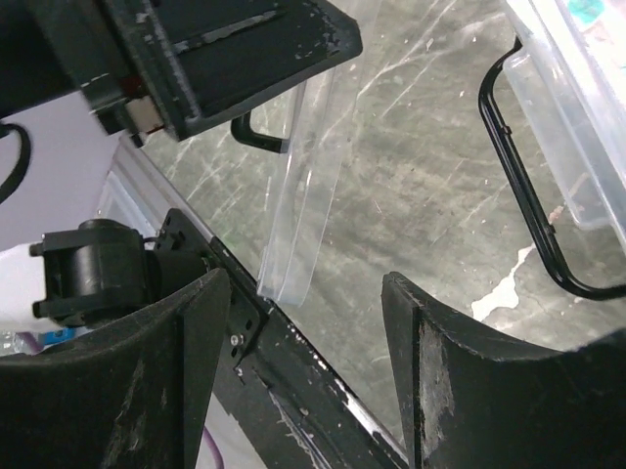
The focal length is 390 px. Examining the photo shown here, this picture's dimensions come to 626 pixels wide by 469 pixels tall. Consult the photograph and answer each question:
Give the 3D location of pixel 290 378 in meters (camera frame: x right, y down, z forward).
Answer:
(-0.026, 0.128, 0.333)

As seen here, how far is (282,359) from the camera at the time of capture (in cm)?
34.1

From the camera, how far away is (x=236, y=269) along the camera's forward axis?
1.273 ft

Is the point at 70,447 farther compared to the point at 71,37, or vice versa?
the point at 71,37

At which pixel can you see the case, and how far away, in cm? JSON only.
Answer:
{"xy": [577, 108], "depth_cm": 11.4}

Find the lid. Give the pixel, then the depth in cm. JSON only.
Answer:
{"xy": [304, 195], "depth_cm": 34.1}

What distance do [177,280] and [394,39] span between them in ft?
0.92

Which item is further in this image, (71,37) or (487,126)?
(487,126)

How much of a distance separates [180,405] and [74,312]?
228mm

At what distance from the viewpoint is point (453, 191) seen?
258 mm

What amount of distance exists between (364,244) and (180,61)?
207 mm

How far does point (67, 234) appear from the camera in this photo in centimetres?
29.6

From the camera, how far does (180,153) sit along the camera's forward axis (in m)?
0.47

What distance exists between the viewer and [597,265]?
0.21m

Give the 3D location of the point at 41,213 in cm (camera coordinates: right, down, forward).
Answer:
(-40.6, -2.7, 55.4)

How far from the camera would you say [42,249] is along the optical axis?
0.937 ft

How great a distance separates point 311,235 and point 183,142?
23.7 centimetres

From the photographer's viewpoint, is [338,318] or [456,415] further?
[338,318]

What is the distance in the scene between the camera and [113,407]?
0.226 ft
